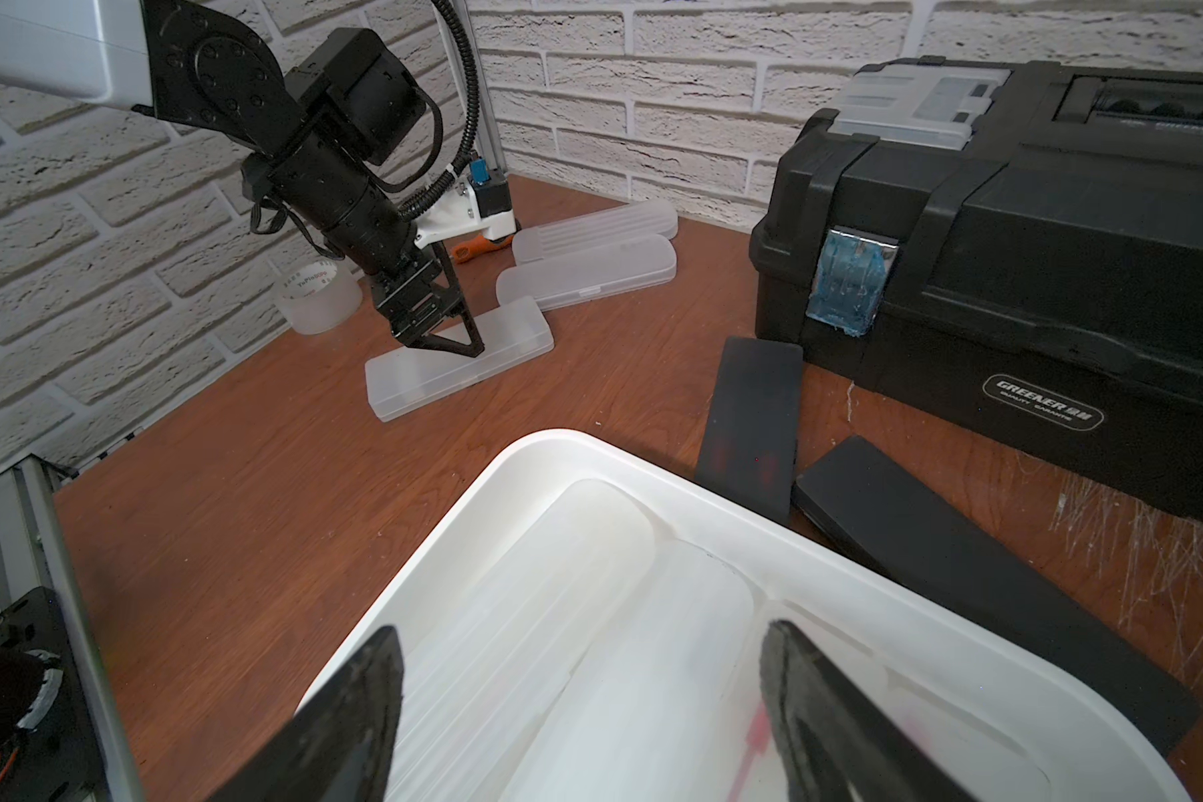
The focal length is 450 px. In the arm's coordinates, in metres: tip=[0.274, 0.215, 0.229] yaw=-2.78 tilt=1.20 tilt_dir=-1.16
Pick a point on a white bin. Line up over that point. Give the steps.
White bin: at (544, 445)
Where the gripper would land: (637, 760)
Error right in the picture: about -0.054 m
Error up in the picture: about 0.167 m
Picture right, in the arm's axes = (cos(yaw), sin(yaw)) = (cos(-2.78), sin(-2.78)) = (-0.935, -0.354)
Picture up, in the arm's axes = (-sin(yaw), cos(yaw)) = (0.354, -0.935)
Move = error right * picture right + error up * picture up = -0.054 * (-0.935, -0.354) + 0.167 * (0.354, -0.935) = (0.110, -0.137) m
Target = tip + move = (0.274, 0.215) + (0.110, -0.137) = (0.384, 0.078) m
Length of the move = sqrt(0.110^2 + (-0.137)^2) = 0.176 m
Lined up before moving (within 0.02 m)? 0.176 >= 0.02, so no
